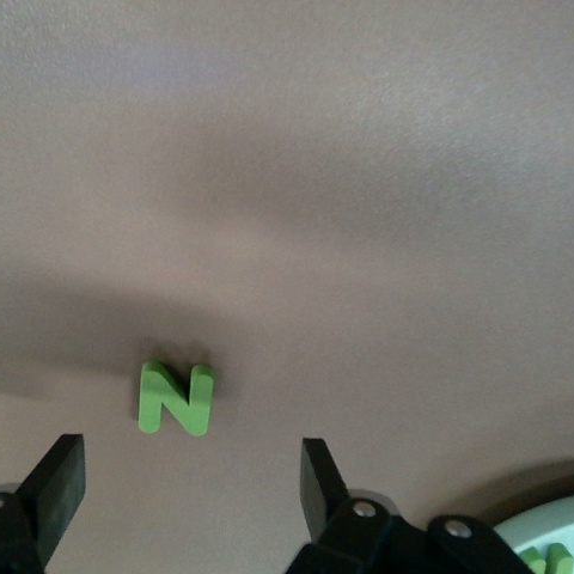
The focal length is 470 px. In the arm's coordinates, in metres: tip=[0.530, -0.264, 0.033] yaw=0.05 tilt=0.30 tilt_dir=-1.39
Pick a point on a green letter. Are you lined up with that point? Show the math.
Green letter: at (160, 389)
Where the gripper would land: (193, 411)
Gap right in the picture ≈ -0.012 m
Gap up in the picture ≈ 0.012 m
Picture right, in the arm's axes = (cos(yaw), sin(yaw)) = (cos(0.05), sin(0.05)) = (0.999, 0.050)
Picture up, in the arm's axes = (-sin(yaw), cos(yaw)) = (-0.050, 0.999)
Move = gap right * picture right + gap up * picture up = -0.012 * (0.999, 0.050) + 0.012 * (-0.050, 0.999) = (-0.013, 0.011) m
New position = tip + move = (0.530, -0.264) + (-0.013, 0.011) = (0.517, -0.253) m
Distance to move = sqrt((-0.013)^2 + 0.011^2) = 0.017 m
Lined up (within 0.02 m)? 0.017 < 0.02, so yes
